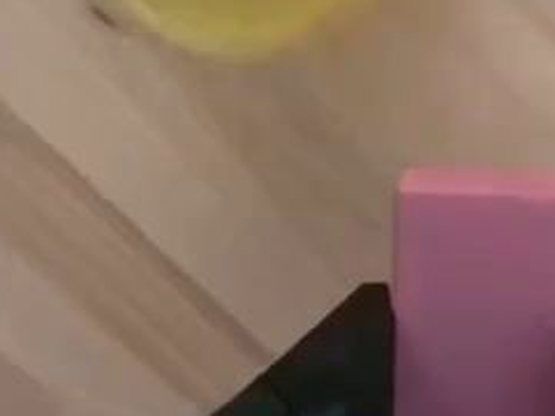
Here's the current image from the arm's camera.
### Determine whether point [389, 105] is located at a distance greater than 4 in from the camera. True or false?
true

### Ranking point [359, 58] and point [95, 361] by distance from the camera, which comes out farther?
point [95, 361]

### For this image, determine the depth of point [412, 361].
about 3.6 in

